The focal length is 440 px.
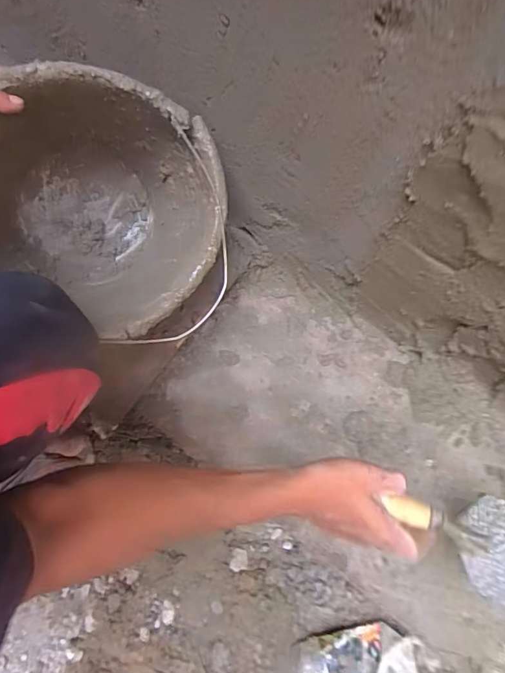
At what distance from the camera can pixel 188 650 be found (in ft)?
2.019

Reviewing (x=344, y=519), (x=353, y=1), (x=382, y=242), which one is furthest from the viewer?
(x=382, y=242)

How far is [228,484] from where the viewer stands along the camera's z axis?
1.416 feet

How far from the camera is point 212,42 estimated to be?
377mm

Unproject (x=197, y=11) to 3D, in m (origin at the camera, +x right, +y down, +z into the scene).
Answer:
(-0.049, -0.295, 0.357)

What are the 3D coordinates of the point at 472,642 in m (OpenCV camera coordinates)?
(0.255, 0.349, 0.582)

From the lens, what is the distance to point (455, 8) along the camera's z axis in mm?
243

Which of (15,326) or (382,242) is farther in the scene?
(382,242)

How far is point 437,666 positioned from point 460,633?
0.222 ft

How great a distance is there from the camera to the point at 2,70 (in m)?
0.378

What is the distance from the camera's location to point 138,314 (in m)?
0.492

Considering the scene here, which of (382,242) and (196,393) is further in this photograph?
(196,393)

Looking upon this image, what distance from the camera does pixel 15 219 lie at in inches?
22.97

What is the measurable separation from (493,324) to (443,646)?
381 mm

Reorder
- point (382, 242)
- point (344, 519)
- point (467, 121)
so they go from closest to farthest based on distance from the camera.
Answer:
point (467, 121), point (344, 519), point (382, 242)

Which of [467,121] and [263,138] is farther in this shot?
[263,138]

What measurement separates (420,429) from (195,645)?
40.6 centimetres

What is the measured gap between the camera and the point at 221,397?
0.631m

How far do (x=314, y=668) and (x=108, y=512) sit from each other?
35.3 centimetres

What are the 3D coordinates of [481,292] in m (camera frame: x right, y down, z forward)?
(0.235, -0.049, 0.462)

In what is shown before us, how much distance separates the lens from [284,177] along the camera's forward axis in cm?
49.1

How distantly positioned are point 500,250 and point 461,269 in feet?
0.188

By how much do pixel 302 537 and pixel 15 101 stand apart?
0.599 meters
